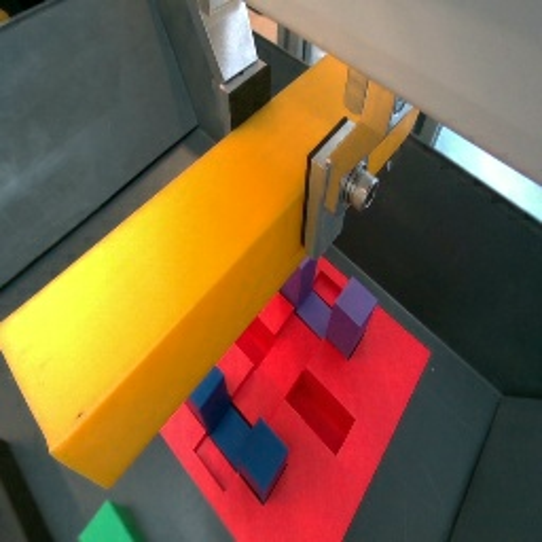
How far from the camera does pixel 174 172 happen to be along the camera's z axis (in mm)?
532

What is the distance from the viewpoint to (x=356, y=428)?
313 millimetres

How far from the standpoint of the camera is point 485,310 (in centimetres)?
35.2

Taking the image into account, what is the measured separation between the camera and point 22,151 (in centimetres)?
44.2

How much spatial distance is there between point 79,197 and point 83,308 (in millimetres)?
453

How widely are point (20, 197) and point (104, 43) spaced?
210 millimetres

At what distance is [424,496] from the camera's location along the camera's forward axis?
338 mm

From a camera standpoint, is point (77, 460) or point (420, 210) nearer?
point (77, 460)

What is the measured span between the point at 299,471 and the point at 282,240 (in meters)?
0.231

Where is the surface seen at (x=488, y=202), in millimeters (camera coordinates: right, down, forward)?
(208, -48, 305)

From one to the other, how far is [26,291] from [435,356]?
0.531 m

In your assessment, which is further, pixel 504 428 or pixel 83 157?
pixel 83 157

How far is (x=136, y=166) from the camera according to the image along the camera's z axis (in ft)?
1.712

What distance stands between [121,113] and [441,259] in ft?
1.557

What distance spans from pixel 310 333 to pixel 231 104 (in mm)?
267

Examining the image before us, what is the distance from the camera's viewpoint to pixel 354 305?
1.009 feet

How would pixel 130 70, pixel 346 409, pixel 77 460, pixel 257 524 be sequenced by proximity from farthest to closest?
pixel 130 70 > pixel 346 409 > pixel 257 524 > pixel 77 460

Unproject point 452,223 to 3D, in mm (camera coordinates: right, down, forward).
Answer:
(192, -37, 337)

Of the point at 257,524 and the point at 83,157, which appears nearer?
the point at 257,524

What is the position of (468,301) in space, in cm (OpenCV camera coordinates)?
(22.5, 2.6, 36.2)

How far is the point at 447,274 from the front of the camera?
0.366 metres

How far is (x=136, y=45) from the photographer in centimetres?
51.6

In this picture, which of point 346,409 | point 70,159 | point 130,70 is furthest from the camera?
point 130,70
